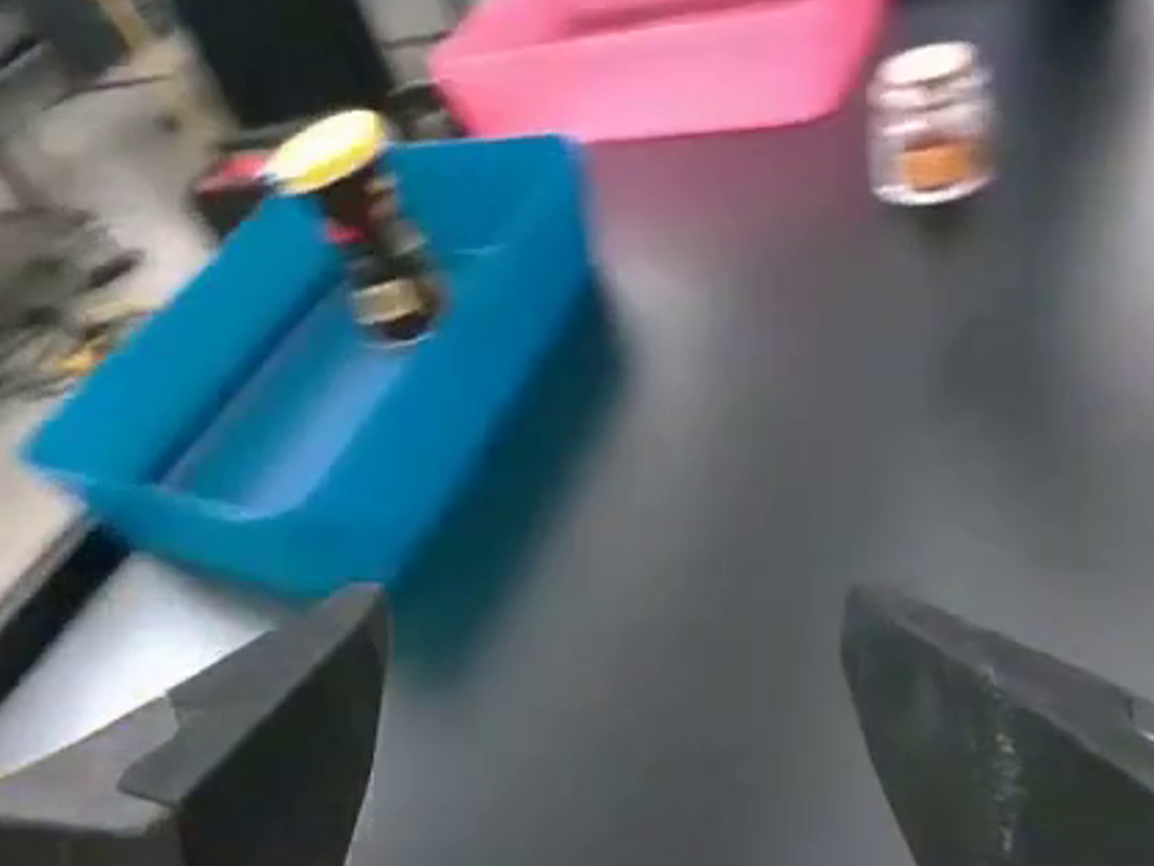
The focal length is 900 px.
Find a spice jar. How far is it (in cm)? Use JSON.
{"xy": [931, 81], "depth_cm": 38.7}
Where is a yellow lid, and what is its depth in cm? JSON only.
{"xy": [336, 148], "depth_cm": 41.3}
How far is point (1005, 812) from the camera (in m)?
0.076
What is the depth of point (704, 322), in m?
0.416
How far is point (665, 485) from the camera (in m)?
0.354
